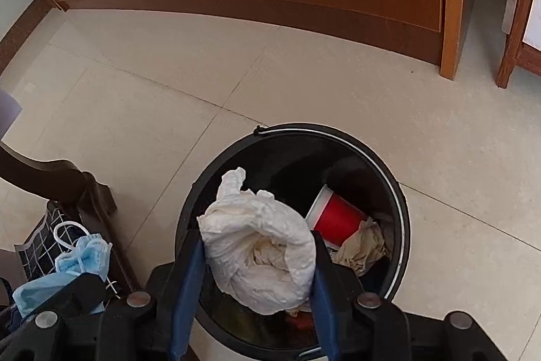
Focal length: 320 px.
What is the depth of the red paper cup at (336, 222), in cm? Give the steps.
True size: about 6.4 cm
Opposite edges: (312, 204), (352, 234)
Size in the image = sqrt((352 - 312)^2 + (234 - 204)^2) = 50 px
Depth = focal length * true size / size in the image = 320 * 6.4 / 50 = 41.0 cm
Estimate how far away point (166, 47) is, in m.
0.950
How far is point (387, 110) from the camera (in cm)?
56.3
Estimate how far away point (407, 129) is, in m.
0.533
